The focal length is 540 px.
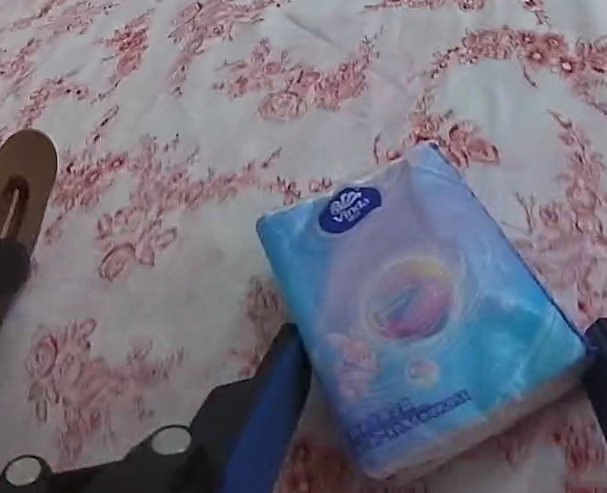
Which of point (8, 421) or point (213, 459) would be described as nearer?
point (213, 459)

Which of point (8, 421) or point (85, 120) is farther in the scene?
point (85, 120)

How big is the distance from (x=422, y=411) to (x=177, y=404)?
3.17 inches

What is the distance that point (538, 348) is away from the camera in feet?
0.31

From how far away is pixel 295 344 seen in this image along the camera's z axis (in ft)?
0.38

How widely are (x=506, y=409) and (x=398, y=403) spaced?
0.068 ft

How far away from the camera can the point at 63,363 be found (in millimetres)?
173

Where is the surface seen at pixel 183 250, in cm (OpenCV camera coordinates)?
(-4.0, 0.2, 17.7)

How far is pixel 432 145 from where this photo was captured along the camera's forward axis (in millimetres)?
132

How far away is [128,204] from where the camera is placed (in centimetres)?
19.9

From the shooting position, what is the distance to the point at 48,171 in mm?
223

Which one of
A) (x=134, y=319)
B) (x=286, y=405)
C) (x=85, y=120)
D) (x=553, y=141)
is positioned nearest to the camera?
(x=286, y=405)

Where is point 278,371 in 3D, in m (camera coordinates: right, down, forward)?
(-0.006, 0.024, 0.106)

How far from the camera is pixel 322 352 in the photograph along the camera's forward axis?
110 mm

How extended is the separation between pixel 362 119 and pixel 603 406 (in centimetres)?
12.1

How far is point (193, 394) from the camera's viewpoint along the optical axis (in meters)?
0.15

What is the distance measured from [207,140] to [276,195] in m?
0.04

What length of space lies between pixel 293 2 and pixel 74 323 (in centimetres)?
16.6

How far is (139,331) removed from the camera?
16.7cm

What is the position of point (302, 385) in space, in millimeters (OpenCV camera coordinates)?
(-1, 30, 117)

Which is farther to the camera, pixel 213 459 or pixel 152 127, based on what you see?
pixel 152 127

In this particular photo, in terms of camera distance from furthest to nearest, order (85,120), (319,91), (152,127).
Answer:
1. (85,120)
2. (152,127)
3. (319,91)
